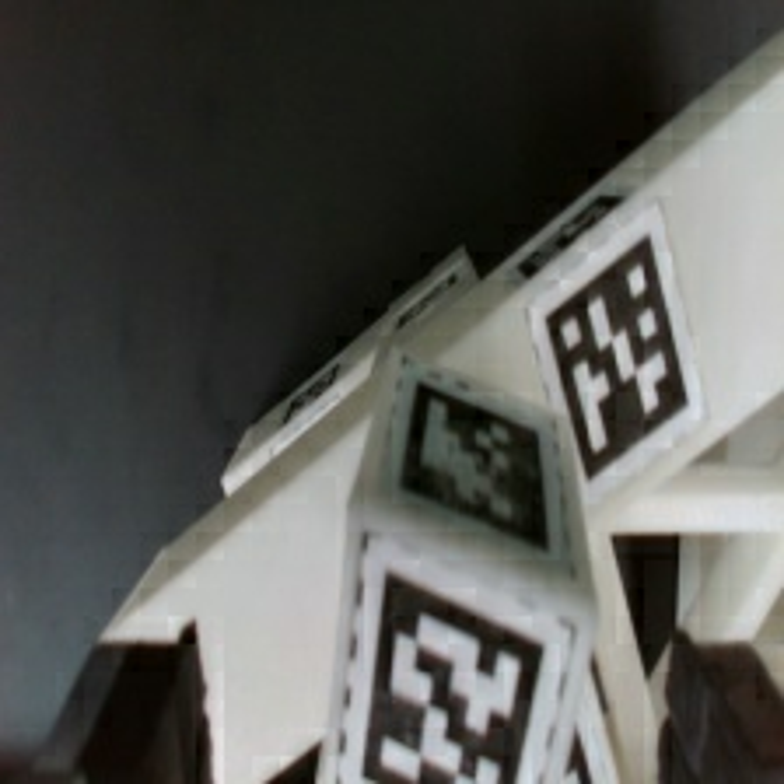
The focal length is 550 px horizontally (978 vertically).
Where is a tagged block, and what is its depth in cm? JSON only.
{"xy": [467, 631], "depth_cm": 6.8}
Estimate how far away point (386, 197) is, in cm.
20.0
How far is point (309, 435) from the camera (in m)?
0.124
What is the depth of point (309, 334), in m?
0.207
